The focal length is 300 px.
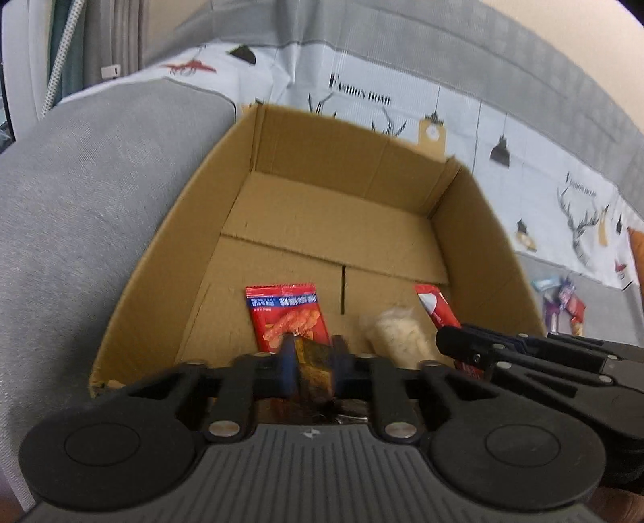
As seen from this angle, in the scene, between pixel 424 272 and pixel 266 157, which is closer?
pixel 424 272

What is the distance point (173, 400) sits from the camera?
0.07 meters

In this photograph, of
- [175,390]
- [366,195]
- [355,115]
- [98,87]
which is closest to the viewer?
[175,390]

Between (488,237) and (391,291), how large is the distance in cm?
12.3

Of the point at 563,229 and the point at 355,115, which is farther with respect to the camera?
the point at 563,229

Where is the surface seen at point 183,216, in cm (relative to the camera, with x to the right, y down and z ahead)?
(-9.1, -3.7, 19.0)

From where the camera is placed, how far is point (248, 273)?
0.28 meters

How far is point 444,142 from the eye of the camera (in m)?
0.51

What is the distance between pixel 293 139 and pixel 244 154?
0.217 ft

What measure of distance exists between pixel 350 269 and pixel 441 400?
0.25 metres

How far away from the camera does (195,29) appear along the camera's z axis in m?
0.42

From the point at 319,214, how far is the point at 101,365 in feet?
0.98

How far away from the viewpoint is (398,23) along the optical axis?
420 mm

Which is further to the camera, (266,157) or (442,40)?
(442,40)

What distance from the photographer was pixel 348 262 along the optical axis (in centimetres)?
32.5

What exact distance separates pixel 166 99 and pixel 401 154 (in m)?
0.28

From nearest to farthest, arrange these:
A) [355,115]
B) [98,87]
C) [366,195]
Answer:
[98,87], [366,195], [355,115]

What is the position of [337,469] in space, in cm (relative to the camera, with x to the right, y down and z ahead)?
(0.4, 3.8, 4.8)

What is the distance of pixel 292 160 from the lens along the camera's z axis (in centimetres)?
37.2

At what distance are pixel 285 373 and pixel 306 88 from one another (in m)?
0.51

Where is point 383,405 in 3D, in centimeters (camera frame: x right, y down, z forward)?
(1.7, 3.4, 6.9)

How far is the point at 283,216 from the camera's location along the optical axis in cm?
34.5

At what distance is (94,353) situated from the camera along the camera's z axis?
0.12 m
